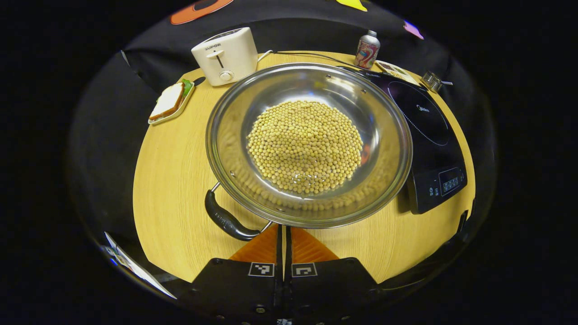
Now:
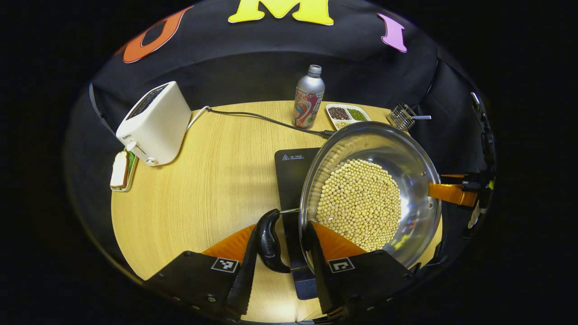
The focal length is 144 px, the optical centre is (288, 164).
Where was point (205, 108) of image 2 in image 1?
[269, 51]
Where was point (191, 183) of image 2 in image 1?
hidden
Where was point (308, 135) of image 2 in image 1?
hidden
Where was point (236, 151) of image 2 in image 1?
hidden
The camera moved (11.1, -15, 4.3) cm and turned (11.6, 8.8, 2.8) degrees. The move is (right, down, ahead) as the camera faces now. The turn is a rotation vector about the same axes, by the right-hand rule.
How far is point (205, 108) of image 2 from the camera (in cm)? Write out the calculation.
Match in image 1: (269, 51)
Lens distortion: too large to triangulate
Depth by eye ≈ 33.9 cm
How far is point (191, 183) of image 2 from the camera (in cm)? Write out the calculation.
Match in image 1: hidden, so can't triangulate
Depth by eye ≈ 22.8 cm
